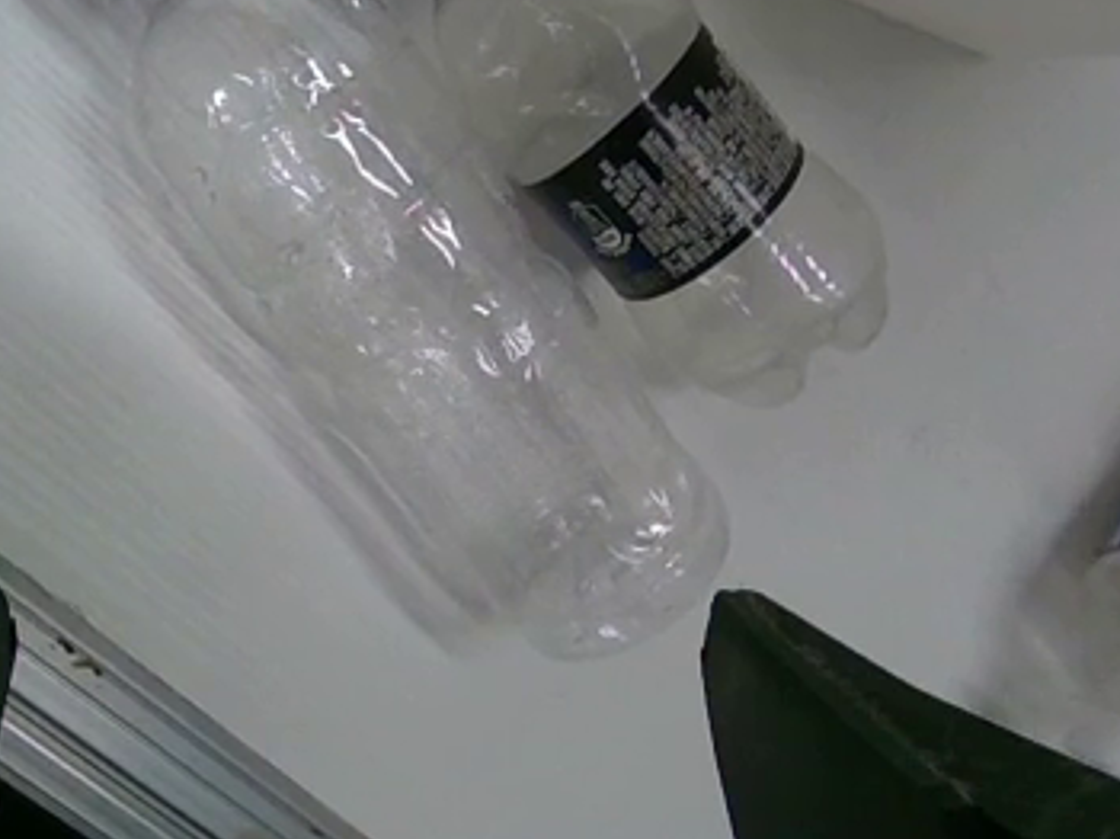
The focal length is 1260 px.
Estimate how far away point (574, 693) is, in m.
0.37
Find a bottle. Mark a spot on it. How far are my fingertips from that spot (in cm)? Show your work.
Where the fingertips would meet: at (349, 615), depth ≈ 14.9 cm
Bottle: at (606, 100), depth ≈ 27.9 cm
Forward = object depth − fingertip depth = 27.9 − 14.9 = 13.0 cm
Right of the fingertips ≈ 5.2 cm
Down from the fingertips ≈ -9.9 cm
Distance = √(forward² + right² + down²) = √(13.0² + 5.2² + (-9.9)²) = 17.1 cm
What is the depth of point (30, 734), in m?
0.32
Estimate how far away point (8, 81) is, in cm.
28.5
